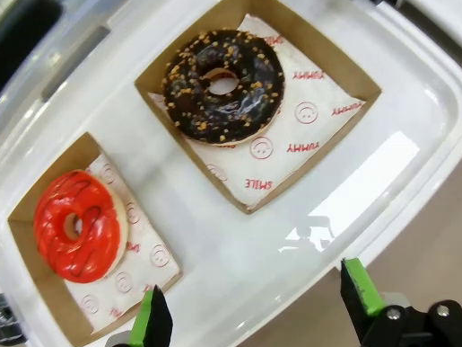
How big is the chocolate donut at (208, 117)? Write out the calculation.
Actual size ≈ 9.0 cm
Edge pixels: (165, 97), (283, 76)
Size in pixels = sqrt((283 - 165)^2 + (97 - 76)^2) = 120 px
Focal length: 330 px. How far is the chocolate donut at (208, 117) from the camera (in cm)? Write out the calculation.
Depth = focal length * actual size / size in pixels = 330 * 9.0 / 120 = 24.8 cm
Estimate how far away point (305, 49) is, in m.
0.247
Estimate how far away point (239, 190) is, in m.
0.233
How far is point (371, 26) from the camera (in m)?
0.238
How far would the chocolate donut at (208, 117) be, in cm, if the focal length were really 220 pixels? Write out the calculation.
Depth = focal length * actual size / size in pixels = 220 * 9.0 / 120 = 16.5 cm
